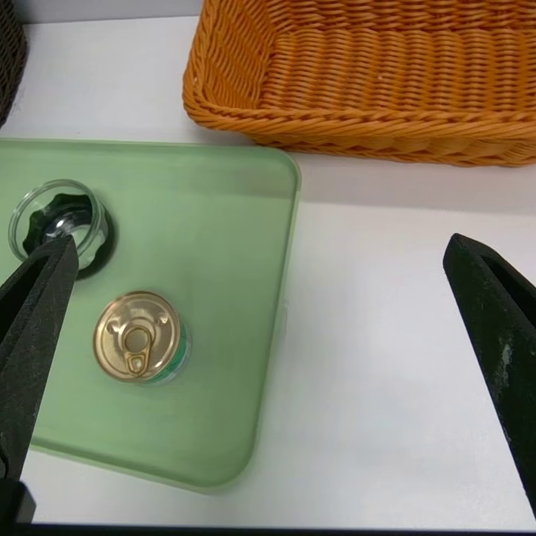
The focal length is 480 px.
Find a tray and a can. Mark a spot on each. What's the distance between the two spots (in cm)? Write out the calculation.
Tray: at (199, 199), depth ≈ 41.3 cm
Can: at (142, 337), depth ≈ 34.2 cm
Gap across the image ≈ 11.4 cm
Depth gap = 41.3 - 34.2 = 7.1 cm
Distance = √(gap across the image² + depth gap²) = √(11.4² + 7.1²) = 13.4 cm
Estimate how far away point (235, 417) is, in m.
0.34
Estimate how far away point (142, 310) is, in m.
0.35
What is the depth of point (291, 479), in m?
0.32
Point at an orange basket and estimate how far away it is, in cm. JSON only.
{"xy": [467, 83], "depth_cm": 39.0}
